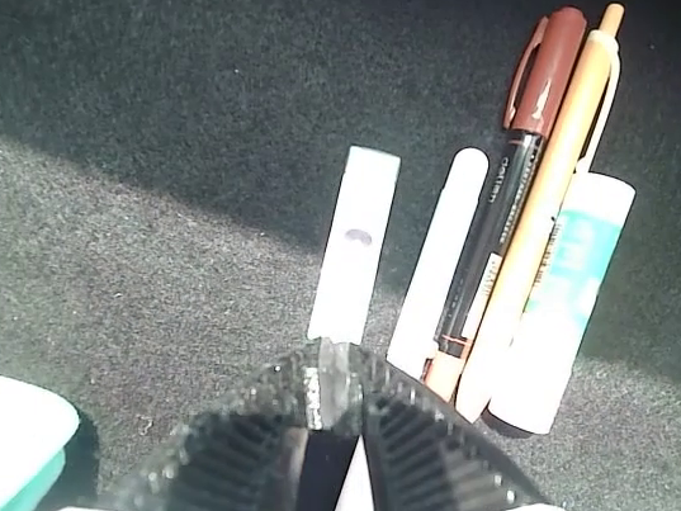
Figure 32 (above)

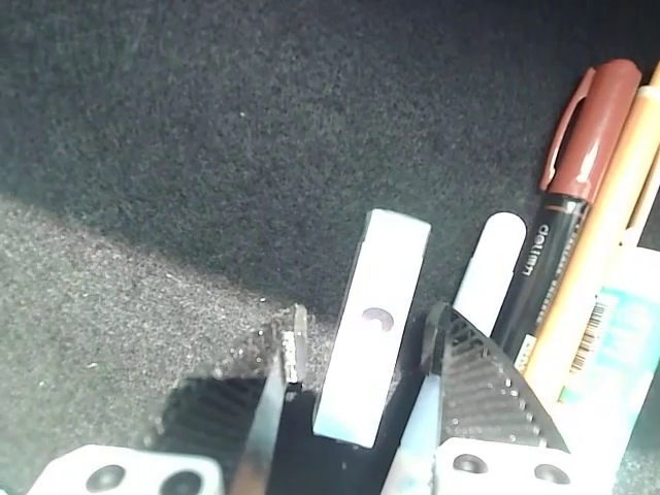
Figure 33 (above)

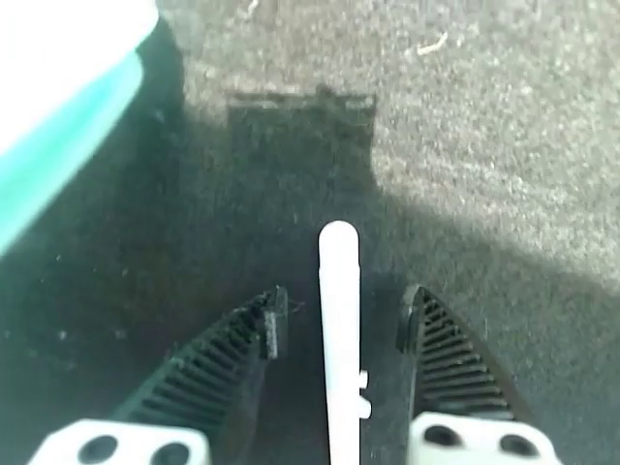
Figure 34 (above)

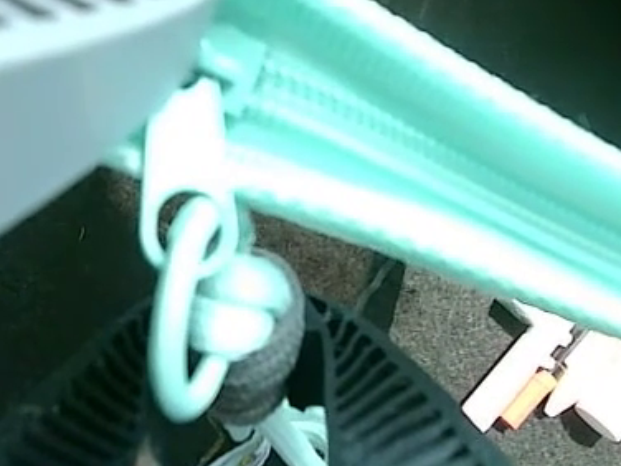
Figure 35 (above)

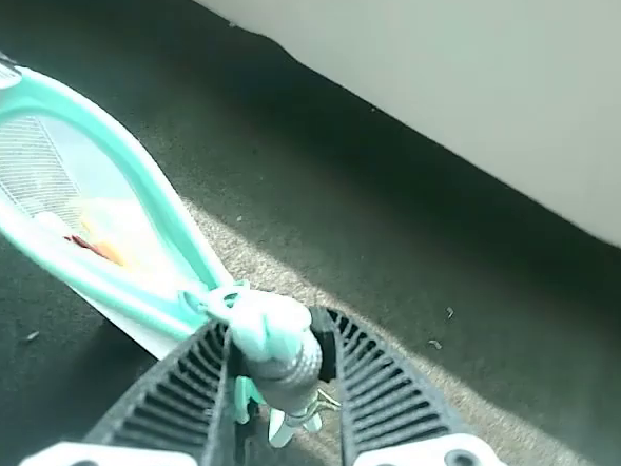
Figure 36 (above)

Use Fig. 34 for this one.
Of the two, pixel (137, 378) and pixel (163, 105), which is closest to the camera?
Pixel (163, 105)
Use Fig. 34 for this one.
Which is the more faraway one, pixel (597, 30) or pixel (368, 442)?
Pixel (368, 442)
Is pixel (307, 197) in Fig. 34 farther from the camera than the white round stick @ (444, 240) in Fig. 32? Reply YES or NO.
NO
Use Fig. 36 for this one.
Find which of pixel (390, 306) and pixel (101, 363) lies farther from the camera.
Pixel (390, 306)
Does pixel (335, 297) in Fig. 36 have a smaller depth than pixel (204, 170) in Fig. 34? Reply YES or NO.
NO
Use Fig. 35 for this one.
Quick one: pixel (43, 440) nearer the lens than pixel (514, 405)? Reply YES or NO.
YES
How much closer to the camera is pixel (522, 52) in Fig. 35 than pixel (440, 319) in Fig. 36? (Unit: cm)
9.5 centimetres
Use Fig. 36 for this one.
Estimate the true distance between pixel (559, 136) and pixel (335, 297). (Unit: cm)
22.6 centimetres
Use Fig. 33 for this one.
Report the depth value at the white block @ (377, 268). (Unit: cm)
13.5 centimetres
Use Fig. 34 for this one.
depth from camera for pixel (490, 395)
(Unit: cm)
8.7 centimetres
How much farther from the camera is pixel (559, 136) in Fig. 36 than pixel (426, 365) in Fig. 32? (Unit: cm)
20.2 centimetres
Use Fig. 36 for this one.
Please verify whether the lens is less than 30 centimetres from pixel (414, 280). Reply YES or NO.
NO
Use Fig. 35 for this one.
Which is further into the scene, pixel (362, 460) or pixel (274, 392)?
Pixel (274, 392)
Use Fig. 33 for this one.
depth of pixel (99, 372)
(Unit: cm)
14.0 centimetres
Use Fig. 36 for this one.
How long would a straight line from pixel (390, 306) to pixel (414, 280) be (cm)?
3.4 centimetres
